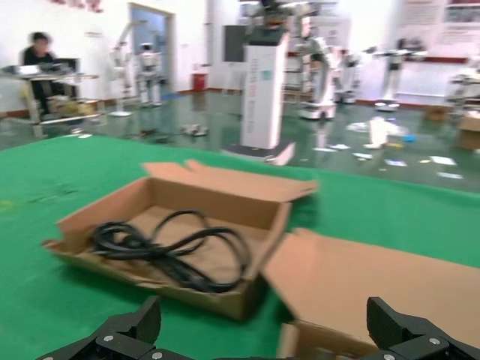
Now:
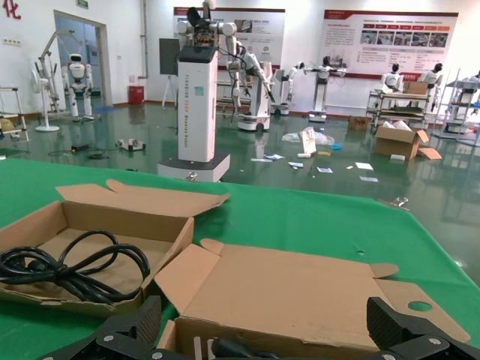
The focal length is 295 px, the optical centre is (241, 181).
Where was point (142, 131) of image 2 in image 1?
[204, 118]
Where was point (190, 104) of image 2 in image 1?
[257, 89]
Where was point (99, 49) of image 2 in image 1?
[167, 38]
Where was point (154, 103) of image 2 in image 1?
[215, 91]
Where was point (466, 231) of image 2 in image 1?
out of view
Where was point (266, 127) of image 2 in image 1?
[331, 115]
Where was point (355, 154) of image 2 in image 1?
[431, 147]
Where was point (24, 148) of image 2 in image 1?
[101, 131]
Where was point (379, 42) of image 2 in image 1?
[468, 19]
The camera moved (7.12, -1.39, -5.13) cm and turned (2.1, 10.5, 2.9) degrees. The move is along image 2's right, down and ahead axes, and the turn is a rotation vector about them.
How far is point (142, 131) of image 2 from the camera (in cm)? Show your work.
Same point in image 1: (204, 118)
Lens distortion: small
With the camera's turn undone = (204, 118) rotated by (-2.1, -10.5, -2.9) degrees = (145, 130)
Parallax in x = 145 - 142 = 3 px, too small to triangulate
Depth by eye ~ 522.3 cm
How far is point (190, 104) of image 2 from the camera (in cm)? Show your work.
Same point in image 1: (257, 89)
Lens distortion: small
With the camera's turn undone = (257, 89) rotated by (-2.1, -10.5, -2.9) degrees = (198, 101)
Parallax in x = 198 - 190 = 8 px, too small to triangulate
Depth by eye ~ 250.4 cm
